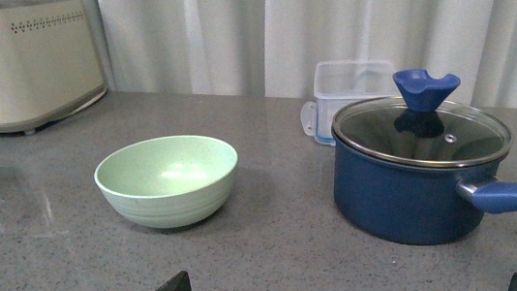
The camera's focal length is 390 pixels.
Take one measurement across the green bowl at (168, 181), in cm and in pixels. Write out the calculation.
Real span ≈ 12.4 cm
Edge pixels: (96, 181), (233, 181)
Span in the image = 233 − 96 = 137 px
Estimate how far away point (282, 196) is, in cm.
43.5
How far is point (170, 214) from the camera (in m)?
0.34
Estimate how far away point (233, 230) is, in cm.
38.0
